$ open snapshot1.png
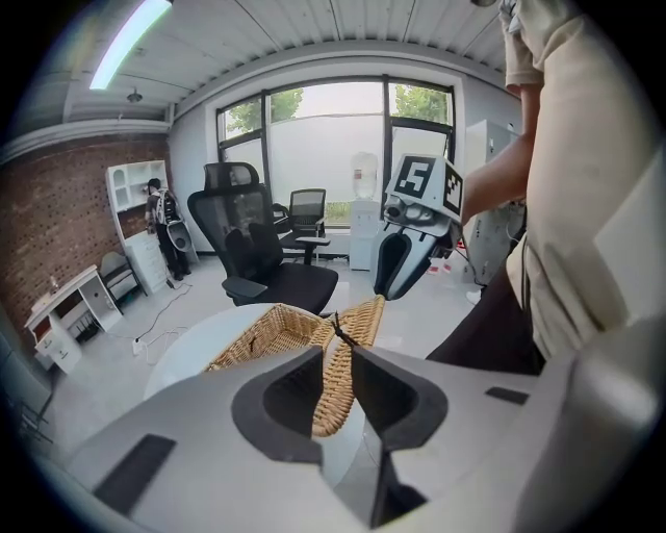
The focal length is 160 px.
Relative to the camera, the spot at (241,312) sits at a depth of 41.3 cm.
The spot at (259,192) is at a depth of 92.1 cm.
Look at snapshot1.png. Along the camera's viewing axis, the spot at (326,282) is 92.6 cm out.
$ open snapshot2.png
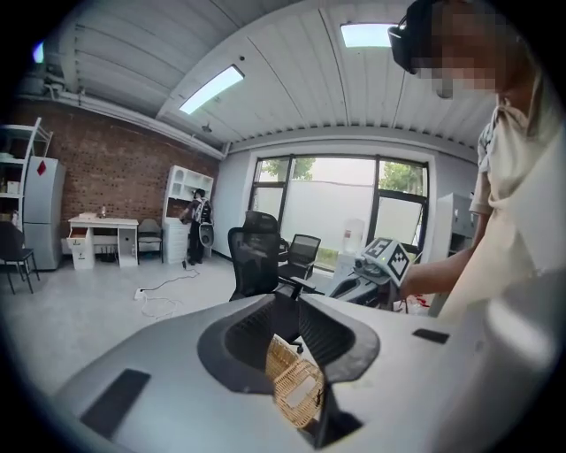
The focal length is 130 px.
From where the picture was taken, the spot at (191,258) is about 237.8 cm away.
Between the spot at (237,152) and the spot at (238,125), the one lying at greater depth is the spot at (237,152).
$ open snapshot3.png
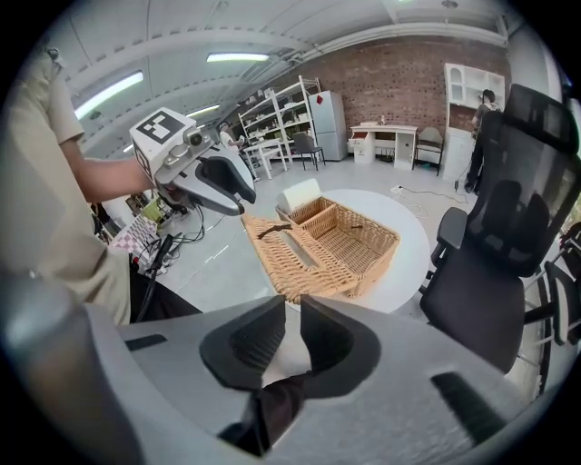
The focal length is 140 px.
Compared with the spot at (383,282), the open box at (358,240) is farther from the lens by 8.4 cm.
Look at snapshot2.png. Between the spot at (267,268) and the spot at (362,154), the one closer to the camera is the spot at (267,268).
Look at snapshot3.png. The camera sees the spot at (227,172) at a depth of 18.9 cm.
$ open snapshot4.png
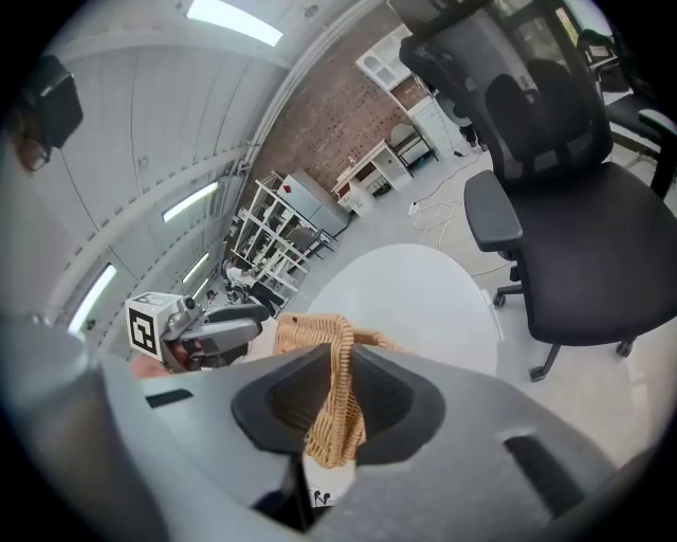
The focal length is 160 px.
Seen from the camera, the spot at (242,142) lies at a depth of 265.1 cm.
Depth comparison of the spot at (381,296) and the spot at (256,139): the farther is the spot at (256,139).
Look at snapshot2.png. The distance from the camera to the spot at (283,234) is 281.6 cm.
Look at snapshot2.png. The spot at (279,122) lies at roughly 210.4 cm from the camera.
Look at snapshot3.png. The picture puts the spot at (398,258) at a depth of 27.0 cm.
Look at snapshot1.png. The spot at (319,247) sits 224.0 cm from the camera.
